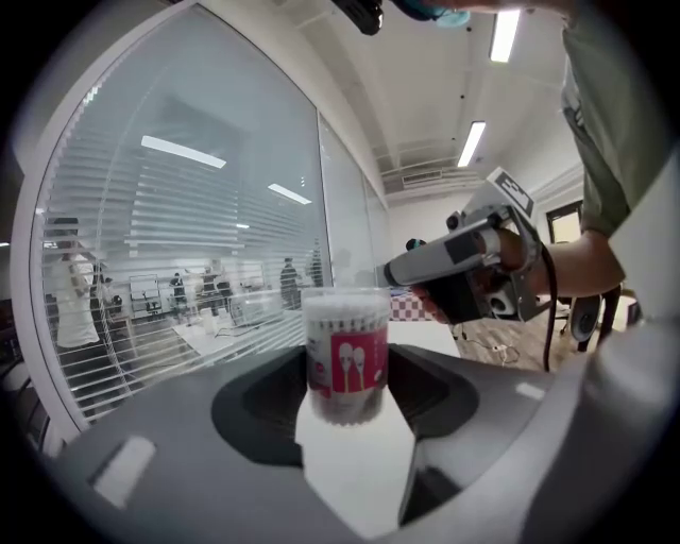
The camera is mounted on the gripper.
Could you check if the surface at column 366, row 254 is closer to the camera than 1m? Yes or no?
No
Where along the depth axis is the upright cotton swab container at column 346, row 362, counting from the camera?
0.07m
What's the range from the camera to the surface at column 218, row 332?
0.34m
Estimate the camera's range to the surface at column 249, row 374.
0.05m
Estimate depth: the surface at column 368, row 159.
2.13m
